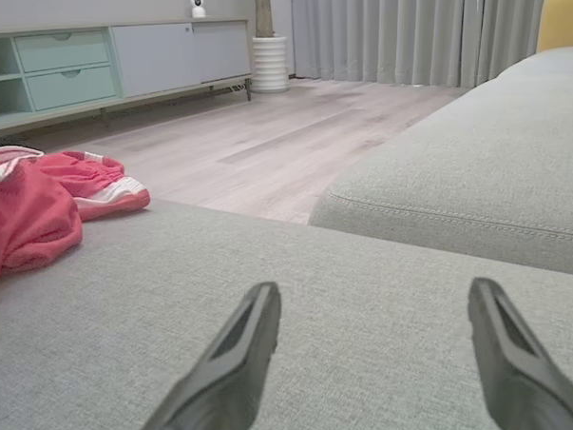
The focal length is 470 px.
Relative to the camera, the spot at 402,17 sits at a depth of three hundred sixty-five centimetres.
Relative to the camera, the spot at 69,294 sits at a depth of thirty centimetres.
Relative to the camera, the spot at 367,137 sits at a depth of two hundred twenty-two centimetres.
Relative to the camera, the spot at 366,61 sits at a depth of three hundred ninety-three centimetres.
